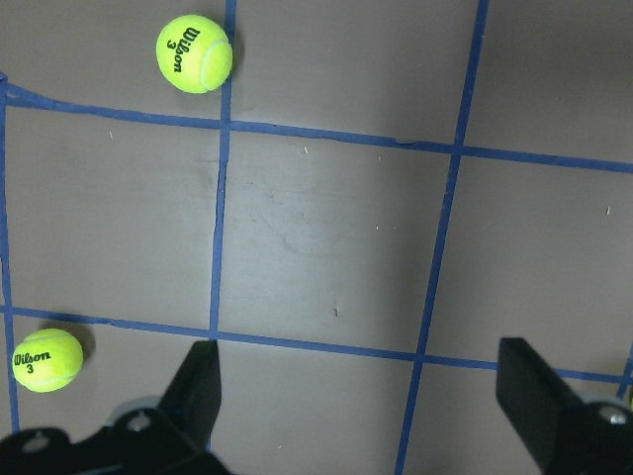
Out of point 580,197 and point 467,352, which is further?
point 467,352

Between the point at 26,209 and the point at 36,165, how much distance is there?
5.1 centimetres

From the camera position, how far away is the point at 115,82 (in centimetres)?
46.9

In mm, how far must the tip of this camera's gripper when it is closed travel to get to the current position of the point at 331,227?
345

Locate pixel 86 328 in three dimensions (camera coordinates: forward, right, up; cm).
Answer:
(54.0, -27.9, -10.8)

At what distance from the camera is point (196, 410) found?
119 mm

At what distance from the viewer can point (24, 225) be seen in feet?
1.67

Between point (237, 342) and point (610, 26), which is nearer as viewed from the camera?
point (610, 26)

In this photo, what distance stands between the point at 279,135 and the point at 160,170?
0.434ft

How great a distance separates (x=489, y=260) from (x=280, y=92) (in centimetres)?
28.5

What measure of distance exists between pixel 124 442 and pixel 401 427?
0.52m

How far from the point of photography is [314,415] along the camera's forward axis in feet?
1.84

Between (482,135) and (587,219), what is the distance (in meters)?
0.15

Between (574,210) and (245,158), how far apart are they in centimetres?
35.0

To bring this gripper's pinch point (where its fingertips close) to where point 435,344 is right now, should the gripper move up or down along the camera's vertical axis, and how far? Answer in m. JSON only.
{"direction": "down", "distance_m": 0.087}

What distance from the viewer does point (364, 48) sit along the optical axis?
45.5 cm

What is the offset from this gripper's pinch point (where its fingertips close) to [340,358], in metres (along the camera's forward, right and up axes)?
(0.381, 0.007, -0.105)

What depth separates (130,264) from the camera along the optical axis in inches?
20.42

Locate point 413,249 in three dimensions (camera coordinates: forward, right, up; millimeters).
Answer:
(504, 97, -15)

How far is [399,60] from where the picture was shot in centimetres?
45.6

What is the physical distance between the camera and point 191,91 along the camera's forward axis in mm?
429

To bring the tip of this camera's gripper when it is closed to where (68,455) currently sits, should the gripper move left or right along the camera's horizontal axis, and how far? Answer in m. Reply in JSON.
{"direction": "left", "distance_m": 0.064}

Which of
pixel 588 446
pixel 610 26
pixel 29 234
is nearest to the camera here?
pixel 588 446

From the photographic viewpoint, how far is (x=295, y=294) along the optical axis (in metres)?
0.52

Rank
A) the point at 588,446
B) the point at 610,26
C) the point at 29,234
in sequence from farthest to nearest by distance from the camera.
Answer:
the point at 29,234 → the point at 610,26 → the point at 588,446

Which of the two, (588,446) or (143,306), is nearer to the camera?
(588,446)

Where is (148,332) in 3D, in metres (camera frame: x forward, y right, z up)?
(0.539, -0.205, -0.113)
